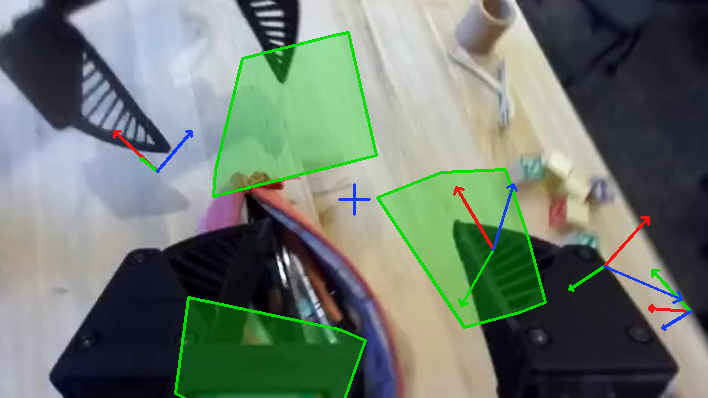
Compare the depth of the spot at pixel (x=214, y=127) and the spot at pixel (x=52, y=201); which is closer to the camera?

spot at pixel (x=52, y=201)

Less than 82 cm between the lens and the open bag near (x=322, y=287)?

Yes.

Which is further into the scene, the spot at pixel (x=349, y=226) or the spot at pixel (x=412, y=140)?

spot at pixel (x=412, y=140)

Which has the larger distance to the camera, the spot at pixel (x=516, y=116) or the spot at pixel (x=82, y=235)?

spot at pixel (x=516, y=116)

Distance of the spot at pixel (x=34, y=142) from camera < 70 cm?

Yes.

